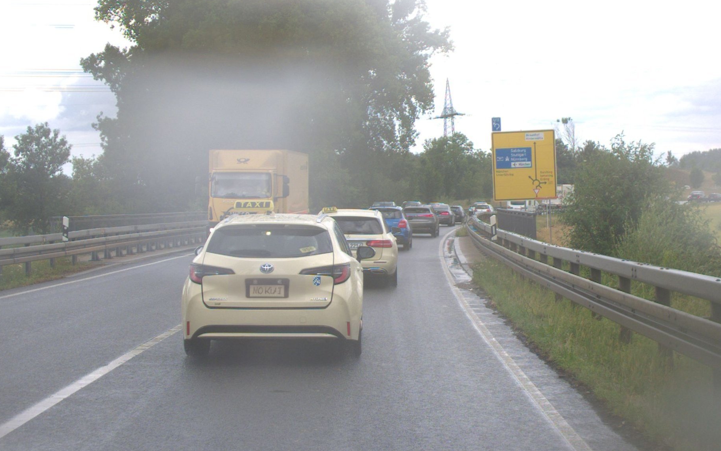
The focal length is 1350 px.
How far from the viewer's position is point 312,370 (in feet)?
41.3

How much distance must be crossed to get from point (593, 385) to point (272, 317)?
302cm

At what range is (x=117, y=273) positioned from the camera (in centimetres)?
2977

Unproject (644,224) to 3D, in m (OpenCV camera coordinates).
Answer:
(5.76, -0.01, 27.49)

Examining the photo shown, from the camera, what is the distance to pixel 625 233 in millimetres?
27622

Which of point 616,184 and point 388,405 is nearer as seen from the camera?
point 388,405

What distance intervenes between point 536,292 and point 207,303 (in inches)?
390

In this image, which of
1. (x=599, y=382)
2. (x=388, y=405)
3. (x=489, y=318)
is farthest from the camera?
(x=489, y=318)

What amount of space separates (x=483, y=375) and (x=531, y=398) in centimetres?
170

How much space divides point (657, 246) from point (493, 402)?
14.4m

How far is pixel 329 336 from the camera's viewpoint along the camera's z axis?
41.5ft

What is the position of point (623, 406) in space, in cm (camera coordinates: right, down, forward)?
(191, 131, 983)

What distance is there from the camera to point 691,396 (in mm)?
10446

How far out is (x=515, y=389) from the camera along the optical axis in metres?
11.2

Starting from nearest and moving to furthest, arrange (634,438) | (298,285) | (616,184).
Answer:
(634,438) < (298,285) < (616,184)

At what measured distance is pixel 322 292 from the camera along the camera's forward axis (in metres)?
12.5

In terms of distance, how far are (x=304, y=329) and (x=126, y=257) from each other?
24.1m

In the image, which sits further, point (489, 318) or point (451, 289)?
point (451, 289)

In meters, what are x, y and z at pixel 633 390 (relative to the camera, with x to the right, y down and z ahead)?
(2.13, 1.28, 10.60)

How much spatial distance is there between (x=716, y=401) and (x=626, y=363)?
1.97 metres

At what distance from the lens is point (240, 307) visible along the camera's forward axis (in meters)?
12.4

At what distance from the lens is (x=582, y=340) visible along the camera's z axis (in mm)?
14201

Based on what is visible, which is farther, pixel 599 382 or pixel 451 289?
pixel 451 289
